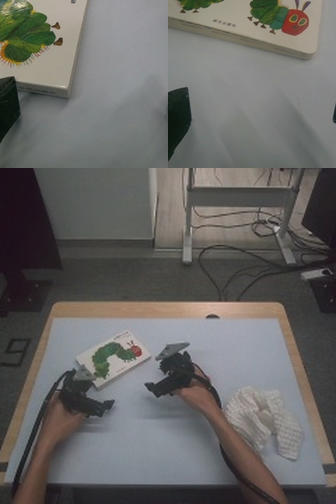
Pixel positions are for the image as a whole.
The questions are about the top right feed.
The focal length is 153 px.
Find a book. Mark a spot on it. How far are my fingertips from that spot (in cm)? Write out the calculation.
Where the fingertips would meet: pixel (260, 92), depth ~ 11.2 cm
Book: pixel (295, 42), depth ~ 15.2 cm
Ahead = object depth - fingertip depth = 15.2 - 11.2 = 4.0 cm
Right of the fingertips ~ 3.9 cm
Down from the fingertips ~ -4.8 cm
Distance = sqrt(ahead**2 + right**2 + down**2) = sqrt(4.0**2 + 3.9**2 + (-4.8)**2) = 7.4 cm
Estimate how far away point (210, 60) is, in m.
0.154
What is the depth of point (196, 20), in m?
0.160
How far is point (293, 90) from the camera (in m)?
0.138
